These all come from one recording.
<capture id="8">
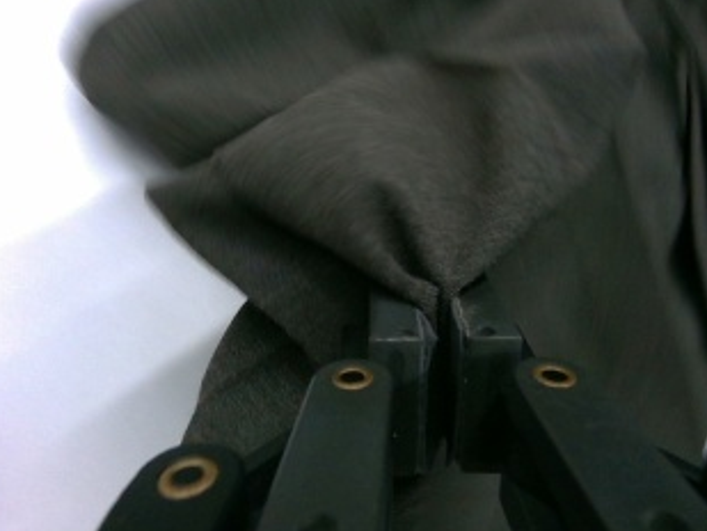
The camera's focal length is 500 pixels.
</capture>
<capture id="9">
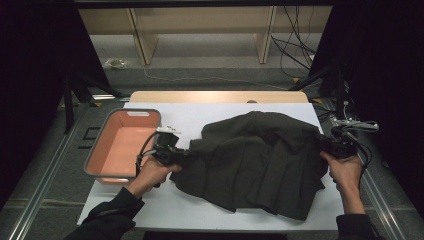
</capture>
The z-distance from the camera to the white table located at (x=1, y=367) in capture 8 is 17 centimeters.
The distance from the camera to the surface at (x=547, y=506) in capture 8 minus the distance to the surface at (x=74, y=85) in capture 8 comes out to -17 centimeters.
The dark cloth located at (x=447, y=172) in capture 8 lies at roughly 11 centimeters from the camera.
